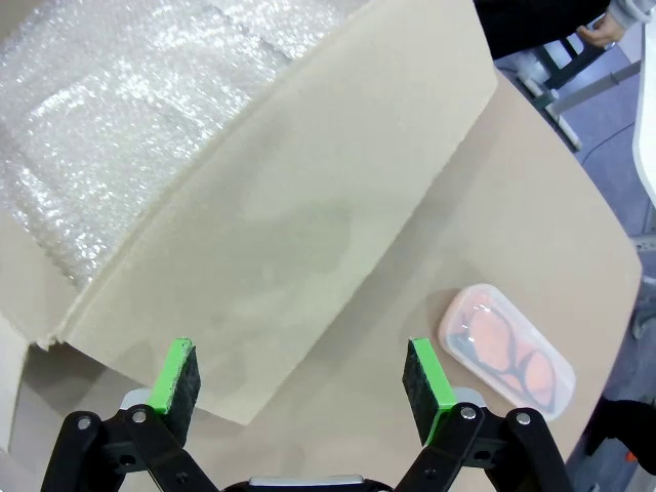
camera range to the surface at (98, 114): 212 millimeters
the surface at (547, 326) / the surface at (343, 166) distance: 260 millimeters
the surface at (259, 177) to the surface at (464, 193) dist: 196 millimeters
